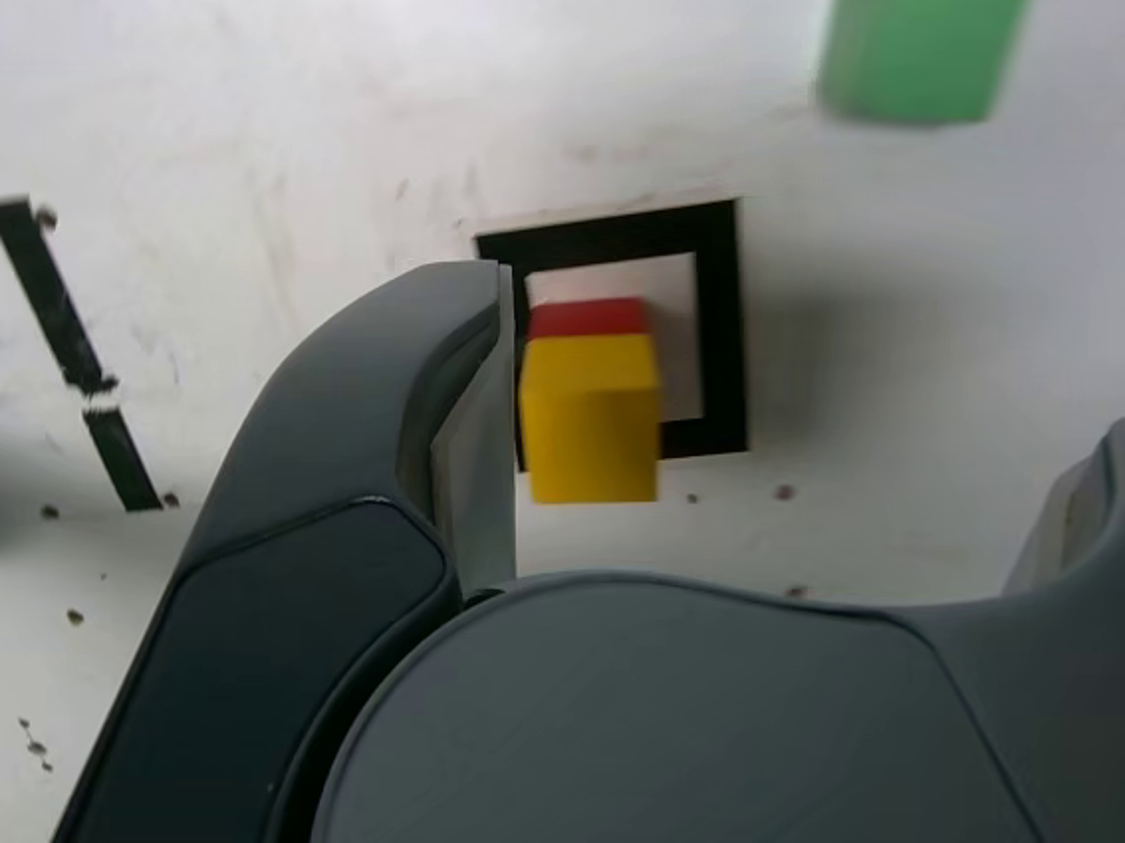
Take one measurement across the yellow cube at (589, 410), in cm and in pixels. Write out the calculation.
Real span ≈ 5.6 cm
Endpoints: (588, 335), (591, 501)
Span in the image = sqrt((591 - 588)^2 + (501 - 335)^2) = 166 px
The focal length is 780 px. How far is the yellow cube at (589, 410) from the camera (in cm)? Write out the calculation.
Depth = focal length * real span / span in the image = 780 * 5.6 / 166 = 26.3 cm
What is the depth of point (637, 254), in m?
0.287
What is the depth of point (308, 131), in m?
0.280
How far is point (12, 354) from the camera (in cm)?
33.3
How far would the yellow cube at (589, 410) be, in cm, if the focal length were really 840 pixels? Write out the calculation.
Depth = focal length * real span / span in the image = 840 * 5.6 / 166 = 28.3 cm
